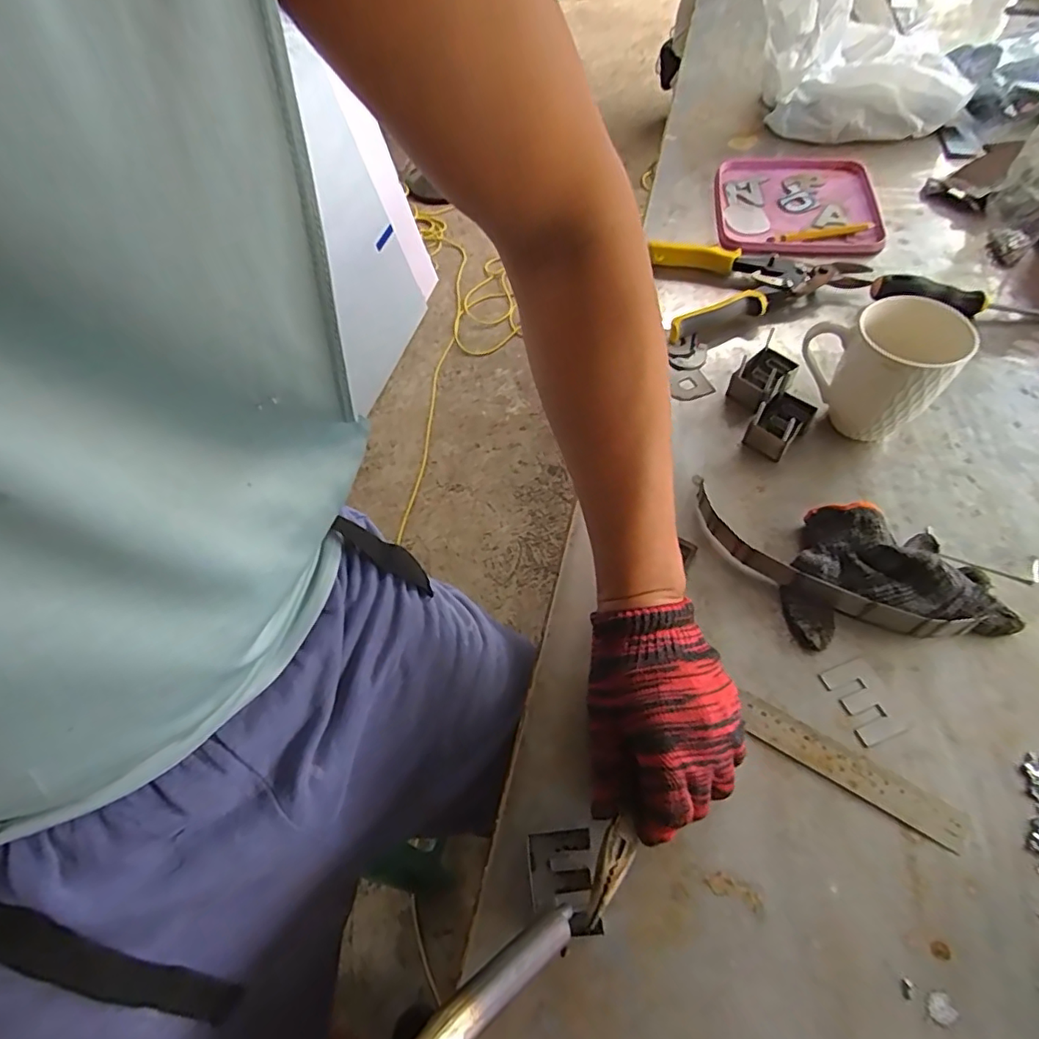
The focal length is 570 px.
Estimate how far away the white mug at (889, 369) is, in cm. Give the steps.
Edge pixels: (820, 395), (976, 328)
Physical size ≈ 14.6 cm
Size in the image = sqrt((976 - 820)^2 + (395 - 328)^2) = 170 px
Distance from the camera = focal length * physical size / size in the image = 570 * 14.6 / 170 = 49.0 cm
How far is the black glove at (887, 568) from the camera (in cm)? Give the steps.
Edge pixels: (792, 637), (1022, 620)
Physical size ≈ 17.6 cm
Size in the image = sqrt((1022 - 792)^2 + (637 - 620)^2) = 231 px
Distance from the camera = focal length * physical size / size in the image = 570 * 17.6 / 231 = 43.4 cm
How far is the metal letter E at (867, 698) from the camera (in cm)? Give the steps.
Edge pixels: (839, 664), (888, 740)
Physical size ≈ 6.4 cm
Size in the image = sqrt((888 - 839)^2 + (740 - 664)^2) = 90 px
Distance from the camera = focal length * physical size / size in the image = 570 * 6.4 / 90 = 40.5 cm
